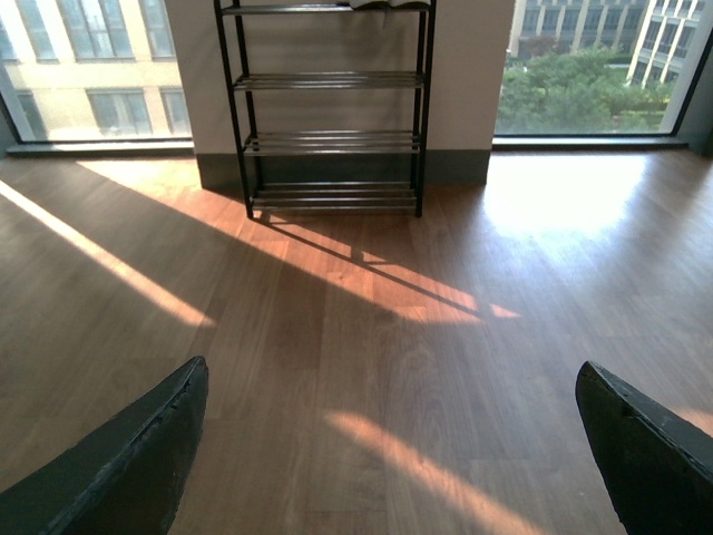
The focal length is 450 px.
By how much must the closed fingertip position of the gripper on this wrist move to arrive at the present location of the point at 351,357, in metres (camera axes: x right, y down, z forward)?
(-0.018, 0.132, 0.712)

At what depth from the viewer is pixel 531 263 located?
107.8cm

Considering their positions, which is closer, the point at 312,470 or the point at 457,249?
the point at 312,470

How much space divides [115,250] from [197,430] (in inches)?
47.24

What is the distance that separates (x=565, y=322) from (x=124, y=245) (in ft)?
3.532

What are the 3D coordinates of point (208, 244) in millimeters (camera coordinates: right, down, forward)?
(-386, -73, 1155)

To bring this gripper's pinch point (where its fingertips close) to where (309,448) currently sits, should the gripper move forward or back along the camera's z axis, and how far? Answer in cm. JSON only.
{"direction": "forward", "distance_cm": 55.7}

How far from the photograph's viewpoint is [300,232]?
1.214m

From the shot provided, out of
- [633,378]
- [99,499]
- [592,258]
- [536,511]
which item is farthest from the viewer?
[592,258]

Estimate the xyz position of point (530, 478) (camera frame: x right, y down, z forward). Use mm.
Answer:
(243, 288, 615)

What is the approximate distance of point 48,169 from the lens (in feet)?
5.308

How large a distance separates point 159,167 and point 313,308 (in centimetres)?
106.0

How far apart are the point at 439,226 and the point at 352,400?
65.5 cm

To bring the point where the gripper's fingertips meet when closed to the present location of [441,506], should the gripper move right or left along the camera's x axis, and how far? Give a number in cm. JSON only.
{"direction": "right", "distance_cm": 10.5}

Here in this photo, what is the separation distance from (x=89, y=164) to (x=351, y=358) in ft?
4.738

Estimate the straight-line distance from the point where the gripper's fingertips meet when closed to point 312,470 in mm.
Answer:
593

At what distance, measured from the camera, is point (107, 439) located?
71 millimetres

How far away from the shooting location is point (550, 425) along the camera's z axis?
0.686 meters

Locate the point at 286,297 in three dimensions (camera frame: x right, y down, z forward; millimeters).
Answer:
(-152, 53, 966)

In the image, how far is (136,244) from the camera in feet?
3.793

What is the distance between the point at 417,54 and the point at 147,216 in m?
0.911

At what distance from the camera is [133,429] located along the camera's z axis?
7.3 cm

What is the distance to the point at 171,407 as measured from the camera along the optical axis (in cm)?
8.0

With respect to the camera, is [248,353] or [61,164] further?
[61,164]

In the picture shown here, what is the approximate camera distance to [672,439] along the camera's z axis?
73 millimetres

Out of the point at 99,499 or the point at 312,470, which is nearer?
the point at 99,499

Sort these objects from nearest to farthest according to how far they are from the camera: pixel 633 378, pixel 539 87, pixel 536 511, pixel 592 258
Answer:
pixel 536 511, pixel 633 378, pixel 592 258, pixel 539 87
